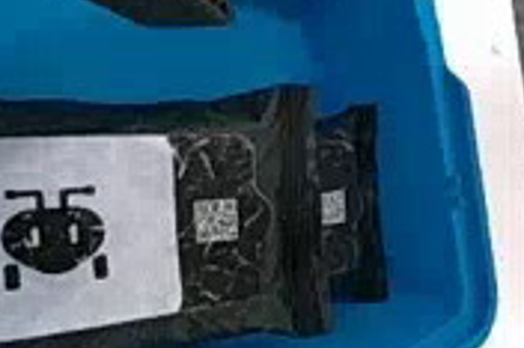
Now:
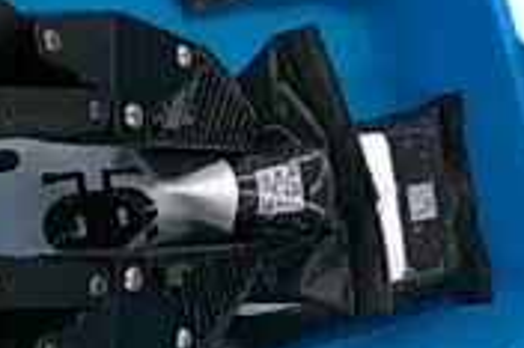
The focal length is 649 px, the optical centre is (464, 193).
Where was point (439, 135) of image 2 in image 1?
[353, 145]
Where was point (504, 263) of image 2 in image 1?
[409, 271]
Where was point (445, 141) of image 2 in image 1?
[358, 151]
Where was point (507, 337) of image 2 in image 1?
[400, 341]
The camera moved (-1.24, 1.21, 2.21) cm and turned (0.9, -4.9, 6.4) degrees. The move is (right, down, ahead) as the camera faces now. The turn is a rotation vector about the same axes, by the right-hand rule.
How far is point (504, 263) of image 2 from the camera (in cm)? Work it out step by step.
In image 1: (409, 271)
Lens distortion: small
Corrected for the turn = (409, 271) rotated by (-0.9, 4.9, -6.4) degrees = (474, 284)
Shift in x = 474 - 504 = -30 px
Pixels from centre = 474 - 464 = 10 px
Depth = (focal length × move right - pixels from centre × move ahead) / shift = (649 × (-1.24) - 10 × 2.21) / (-30) = (-804.76 - 22.1) / (-30) = -826.86 / (-30) = 27.6 cm
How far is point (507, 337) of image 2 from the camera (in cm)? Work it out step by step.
In image 1: (400, 341)
Lens distortion: small
Corrected for the turn = (400, 341) rotated by (-0.9, 4.9, -6.4) degrees = (473, 354)
Shift in x = 473 - 507 = -34 px
Pixels from centre = 473 - 464 = 9 px
Depth = (focal length × move right - pixels from centre × move ahead) / shift = (649 × (-1.24) - 9 × 2.21) / (-34) = (-804.76 - 19.89) / (-34) = -824.65 / (-34) = 24.3 cm
